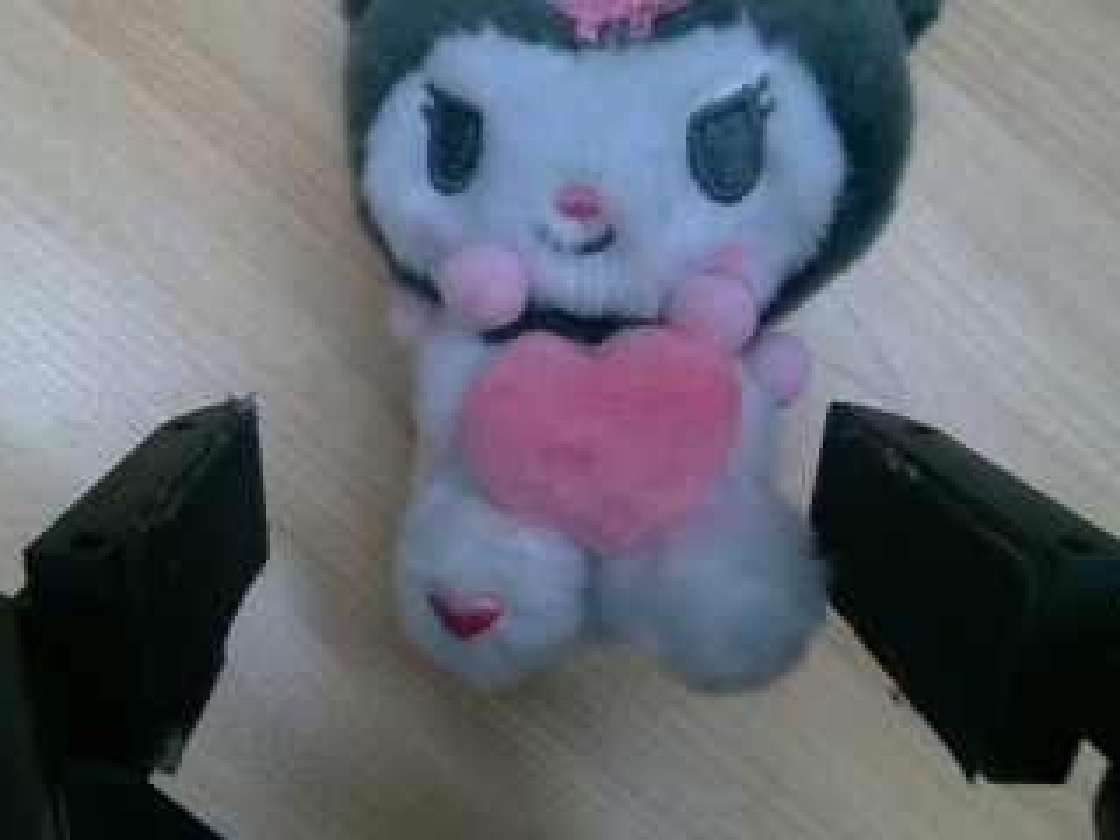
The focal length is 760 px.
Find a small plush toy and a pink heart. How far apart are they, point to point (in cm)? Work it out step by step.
Small plush toy: pixel (628, 155), depth ≈ 8.5 cm
Pink heart: pixel (596, 428), depth ≈ 8.2 cm
Offset across the image ≈ 3.1 cm
Depth offset = 8.5 - 8.2 = 0.3 cm
Total distance = √(offset across the image² + depth offset²) = √(3.1² + 0.3²) = 3.1 cm
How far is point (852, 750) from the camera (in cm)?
13.7
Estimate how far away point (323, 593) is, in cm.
13.2
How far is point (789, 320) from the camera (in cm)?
13.4
